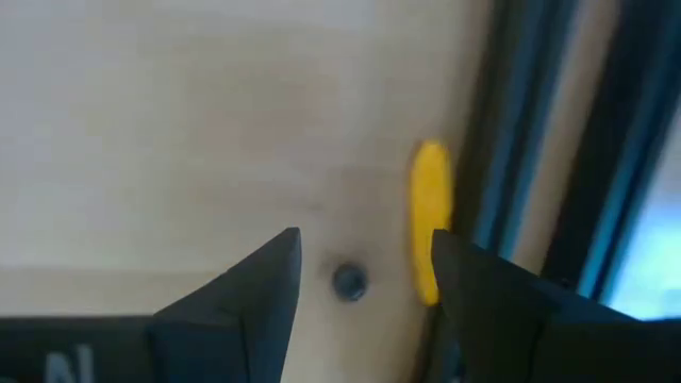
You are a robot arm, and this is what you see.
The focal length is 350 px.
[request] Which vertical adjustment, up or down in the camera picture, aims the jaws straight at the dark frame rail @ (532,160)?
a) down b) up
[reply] b) up
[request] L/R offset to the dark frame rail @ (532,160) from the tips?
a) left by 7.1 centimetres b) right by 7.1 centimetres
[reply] b) right by 7.1 centimetres
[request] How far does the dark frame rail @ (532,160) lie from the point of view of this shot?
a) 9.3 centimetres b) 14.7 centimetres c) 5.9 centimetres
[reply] b) 14.7 centimetres
